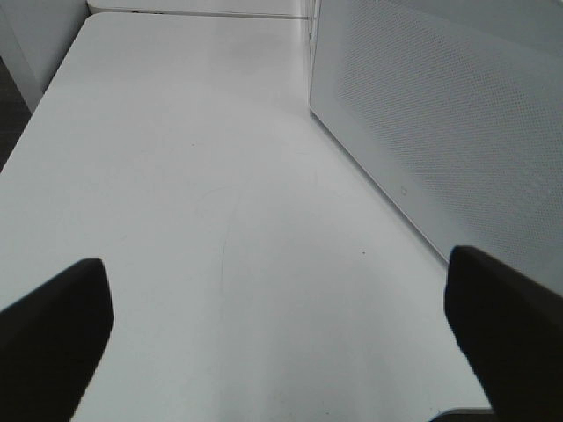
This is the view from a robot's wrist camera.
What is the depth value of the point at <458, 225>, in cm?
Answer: 37.8 centimeters.
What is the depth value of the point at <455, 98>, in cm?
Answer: 33.3 centimeters.
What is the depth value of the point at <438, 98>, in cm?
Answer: 34.8 centimeters.
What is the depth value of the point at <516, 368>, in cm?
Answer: 9.3 centimeters.
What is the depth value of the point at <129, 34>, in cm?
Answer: 65.6 centimeters.
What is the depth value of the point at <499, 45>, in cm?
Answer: 28.5 centimeters.
